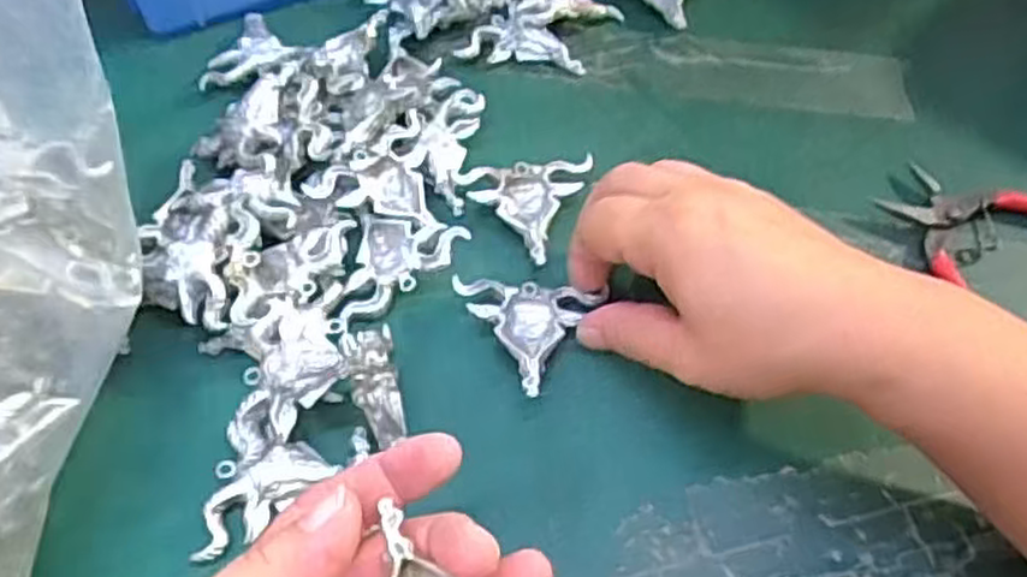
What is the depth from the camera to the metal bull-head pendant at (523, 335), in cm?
33.7
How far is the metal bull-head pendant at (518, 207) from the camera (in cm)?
37.3
